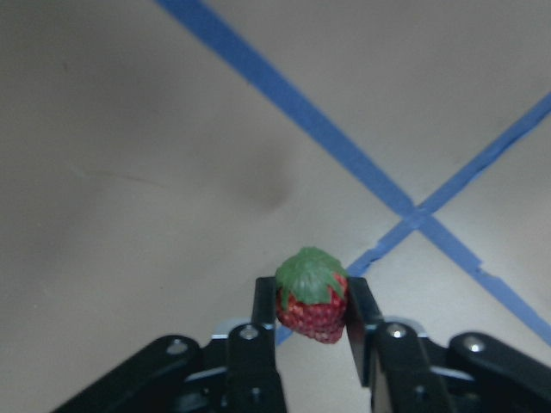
nearest to cam (pixel (145, 400)|pixel (94, 280)) - Pixel (145, 400)
3D dist pixel (362, 210) to pixel (108, 242) - 10.0 centimeters
pixel (108, 242) range from camera - 15.8 centimeters
distance pixel (278, 245) to pixel (357, 200) - 3.6 centimeters
camera depth of pixel (362, 210) - 15.9 centimeters
pixel (94, 280) / pixel (145, 400) distance - 9.0 centimeters
pixel (278, 245) observed depth - 16.3 centimeters
